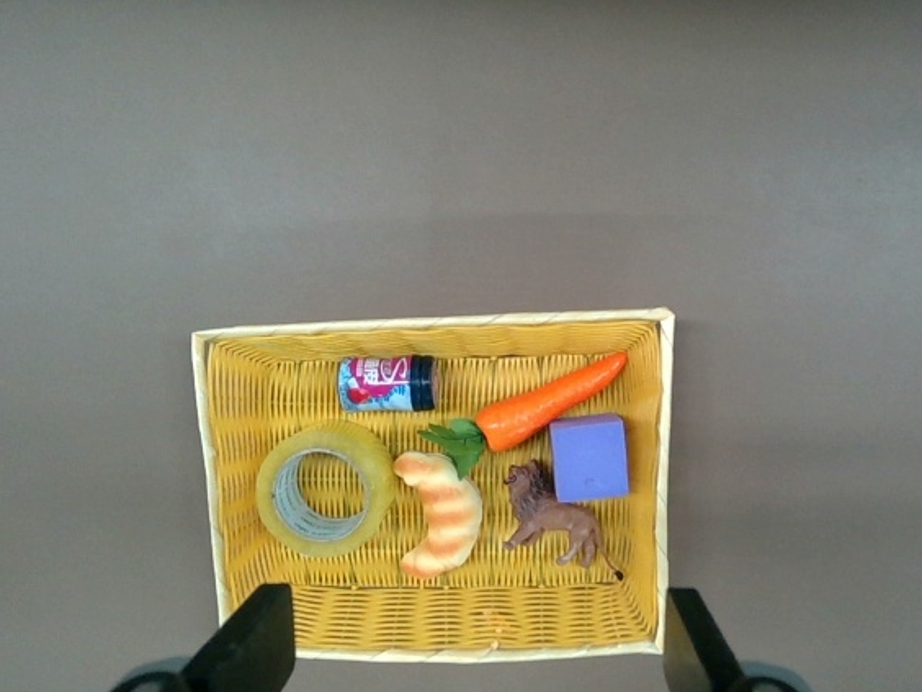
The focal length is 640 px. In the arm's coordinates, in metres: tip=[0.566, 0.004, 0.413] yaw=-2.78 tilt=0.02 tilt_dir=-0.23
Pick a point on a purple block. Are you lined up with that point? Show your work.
Purple block: at (590, 458)
Where the gripper would land: (519, 395)
Offset right in the picture ≈ 0.059 m
Offset up in the picture ≈ -0.048 m
Picture right, in the arm's axes = (cos(yaw), sin(yaw)) = (cos(-2.78), sin(-2.78)) = (-0.935, -0.354)
Picture up, in the arm's axes = (-sin(yaw), cos(yaw)) = (0.354, -0.935)
Move = offset right × picture right + offset up × picture up = 0.059 × (-0.935, -0.354) + (-0.048) × (0.354, -0.935) = (-0.072, 0.024) m
Target = tip + move = (0.566, 0.004) + (-0.072, 0.024) = (0.494, 0.028) m
Length of the move = √((-0.072)² + 0.024²) = 0.076 m
Lined up (within 0.02 m)? 0.076 ≥ 0.02, so no
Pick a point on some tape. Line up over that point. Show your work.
Tape: at (314, 534)
Where the gripper would land: (519, 395)
Offset right in the picture ≈ -0.179 m
Offset up in the picture ≈ -0.118 m
Picture right, in the arm's axes = (cos(yaw), sin(yaw)) = (cos(-2.78), sin(-2.78)) = (-0.935, -0.354)
Picture up, in the arm's axes = (-sin(yaw), cos(yaw)) = (0.354, -0.935)
Move = offset right × picture right + offset up × picture up = -0.179 × (-0.935, -0.354) + (-0.118) × (0.354, -0.935) = (0.126, 0.174) m
Target = tip + move = (0.566, 0.004) + (0.126, 0.174) = (0.692, 0.178) m
Length of the move = √(0.126² + 0.174²) = 0.215 m
Lined up before the move (within 0.02 m)? 0.215 ≥ 0.02, so no
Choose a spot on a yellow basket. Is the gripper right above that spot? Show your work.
Yellow basket: at (514, 606)
Where the gripper would land: (519, 395)
Offset right in the picture ≈ -0.008 m
Offset up in the picture ≈ -0.194 m
Picture right, in the arm's axes = (cos(yaw), sin(yaw)) = (cos(-2.78), sin(-2.78)) = (-0.935, -0.354)
Picture up, in the arm's axes = (-sin(yaw), cos(yaw)) = (0.354, -0.935)
Move = offset right × picture right + offset up × picture up = -0.008 × (-0.935, -0.354) + (-0.194) × (0.354, -0.935) = (-0.061, 0.184) m
Target = tip + move = (0.566, 0.004) + (-0.061, 0.184) = (0.505, 0.188) m
Length of the move = √((-0.061)² + 0.184²) = 0.194 m
Lined up (within 0.02 m)? 0.194 ≥ 0.02, so no
